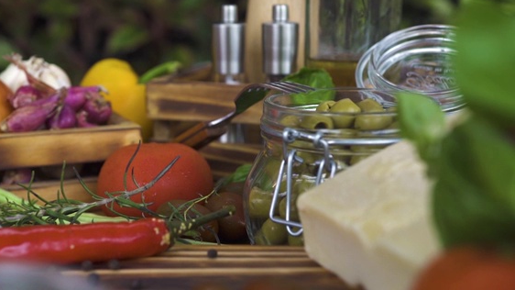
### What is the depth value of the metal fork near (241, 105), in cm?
Close to 91.0 cm.

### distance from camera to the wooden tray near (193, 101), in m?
Its depth is about 1.031 m.

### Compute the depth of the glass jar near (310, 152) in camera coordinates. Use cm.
73.5 cm.

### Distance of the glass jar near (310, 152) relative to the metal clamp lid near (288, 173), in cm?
They're about 2.4 cm apart.

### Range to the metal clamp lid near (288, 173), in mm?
I'd estimate 722 mm.

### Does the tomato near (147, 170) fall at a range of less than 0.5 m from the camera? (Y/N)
N.

